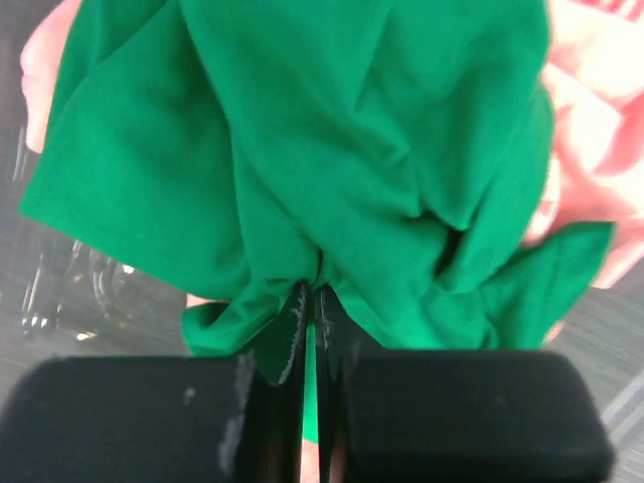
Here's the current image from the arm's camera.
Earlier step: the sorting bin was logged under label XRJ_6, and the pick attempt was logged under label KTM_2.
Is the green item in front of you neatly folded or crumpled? It is crumpled, with loose folds and creases.
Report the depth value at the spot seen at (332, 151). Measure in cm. Looking through the camera, the spot seen at (332, 151) is about 14.8 cm away.
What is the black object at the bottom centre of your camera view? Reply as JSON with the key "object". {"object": "gripper fingers"}
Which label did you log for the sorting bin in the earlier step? The sorting bin was logged under label XRJ_6.
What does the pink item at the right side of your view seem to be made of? It seems to be made of soft fabric.
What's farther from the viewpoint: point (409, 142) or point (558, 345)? From the camera's viewpoint, the farther of point (409, 142) and point (558, 345) is point (558, 345).
